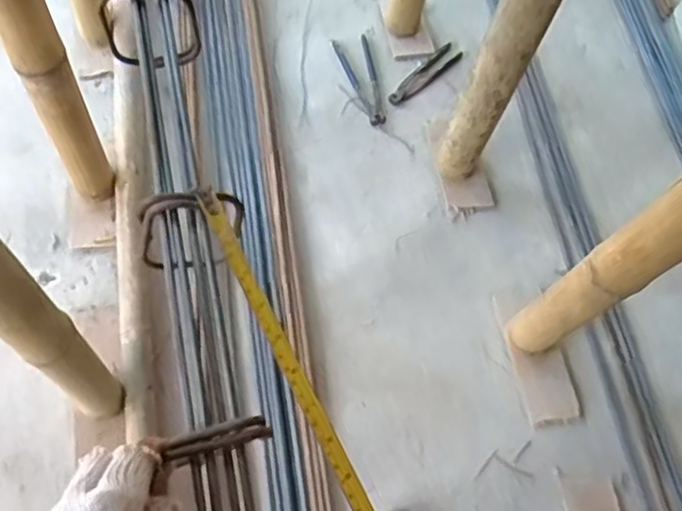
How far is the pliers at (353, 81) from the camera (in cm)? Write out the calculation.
Edge pixels: (331, 40), (383, 123)
Actual size parallel to the image plane ~ 23.2 cm
Size in pixels = sqrt((383 - 331)**2 + (123 - 40)**2) = 98 px
Focal length ~ 710 px
Depth = focal length * actual size / size in pixels = 710 * 23.2 / 98 = 168.1 cm
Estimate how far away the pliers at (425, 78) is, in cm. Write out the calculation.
Edge pixels: (392, 105), (460, 51)
Actual size parallel to the image plane ~ 20.7 cm
Size in pixels = sqrt((460 - 392)**2 + (105 - 51)**2) = 87 px
Depth = focal length * actual size / size in pixels = 710 * 20.7 / 87 = 168.9 cm
